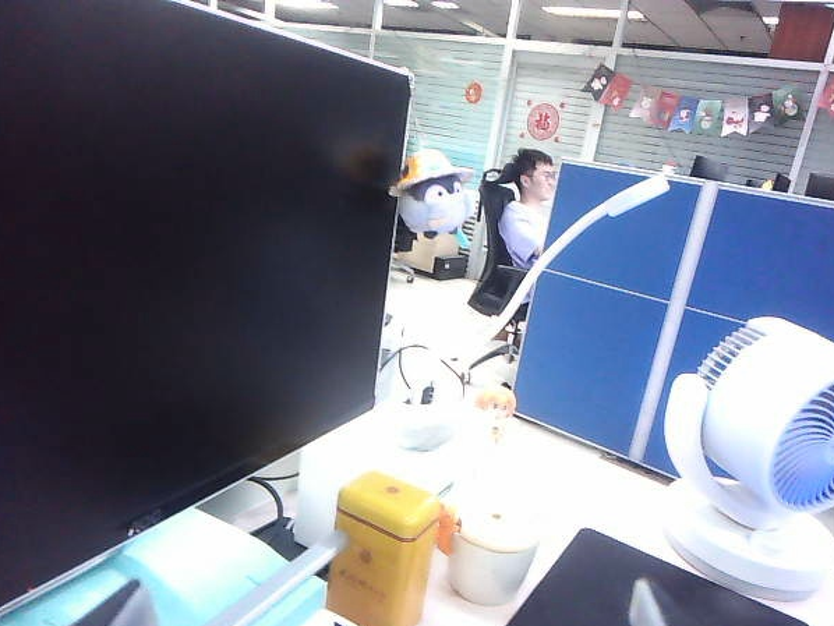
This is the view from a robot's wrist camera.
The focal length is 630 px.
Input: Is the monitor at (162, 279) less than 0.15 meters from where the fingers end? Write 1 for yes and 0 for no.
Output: 0
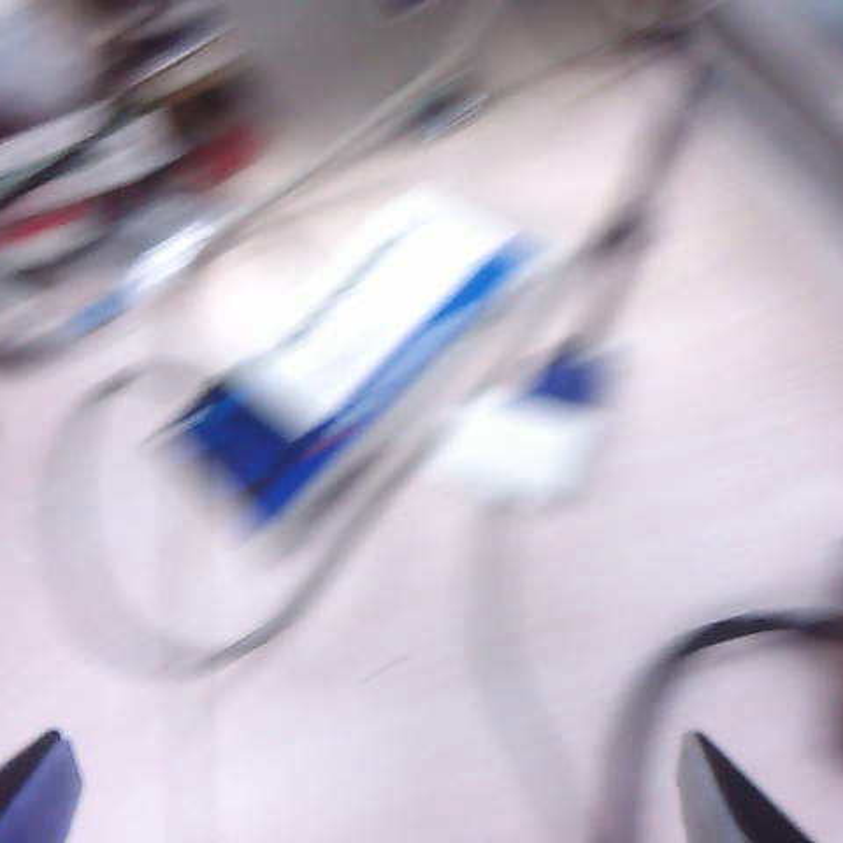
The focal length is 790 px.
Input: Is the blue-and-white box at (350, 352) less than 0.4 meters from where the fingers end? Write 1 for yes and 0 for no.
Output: 1
